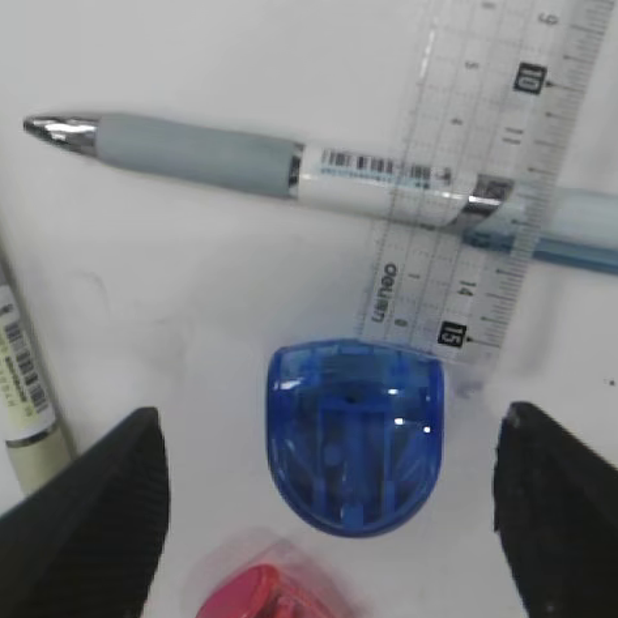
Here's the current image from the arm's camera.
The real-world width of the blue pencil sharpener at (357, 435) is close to 3.6 centimeters.
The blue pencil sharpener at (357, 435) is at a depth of 13.2 centimeters.
